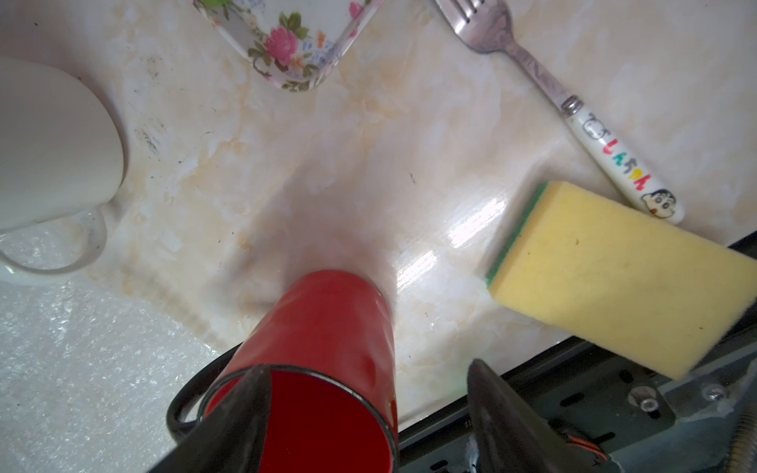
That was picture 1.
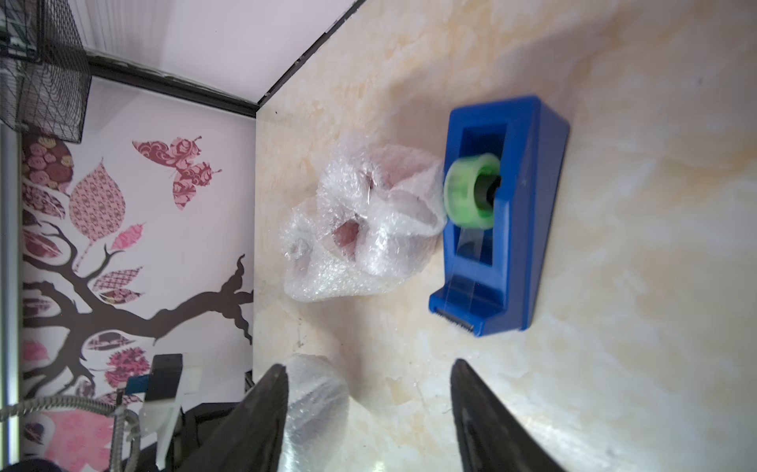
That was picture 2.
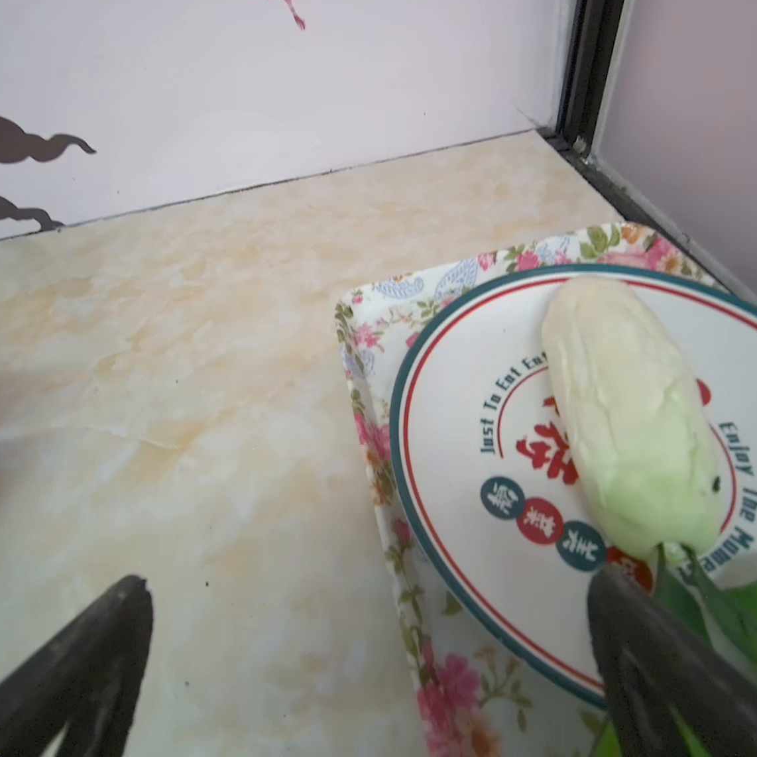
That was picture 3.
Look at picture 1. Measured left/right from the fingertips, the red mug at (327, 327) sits 2cm to the left.
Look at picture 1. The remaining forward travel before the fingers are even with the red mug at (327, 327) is 3cm.
